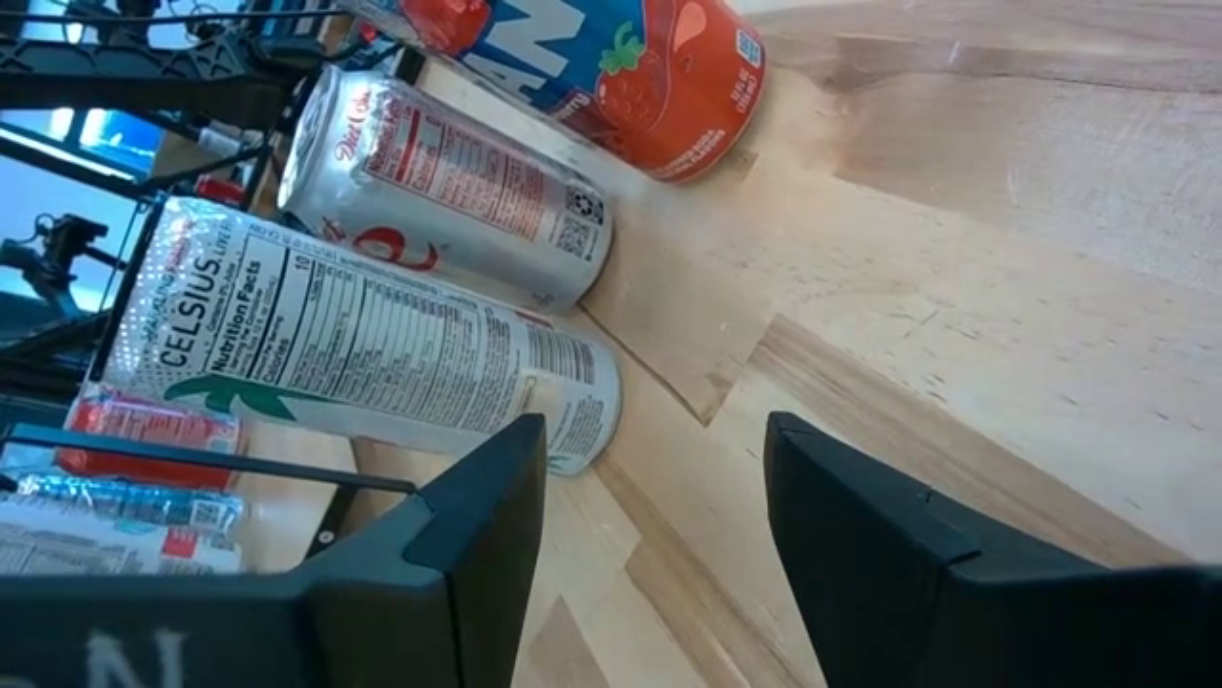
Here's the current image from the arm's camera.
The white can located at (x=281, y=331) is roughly five centimetres across.
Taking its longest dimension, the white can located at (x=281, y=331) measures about fifteen centimetres.
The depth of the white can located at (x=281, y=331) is seventeen centimetres.
